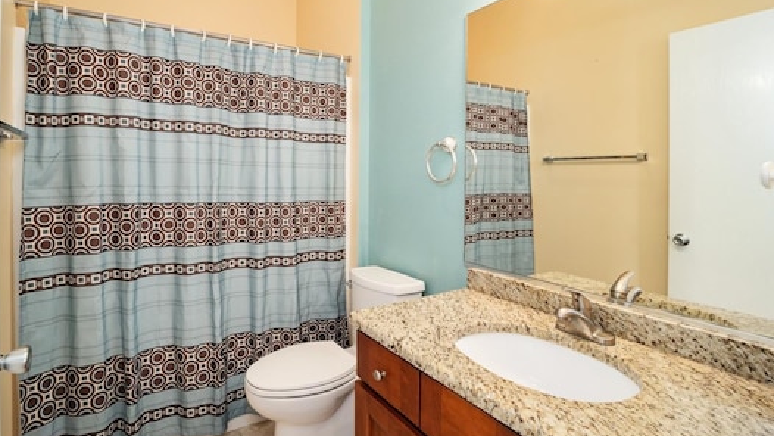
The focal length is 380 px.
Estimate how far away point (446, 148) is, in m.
1.587
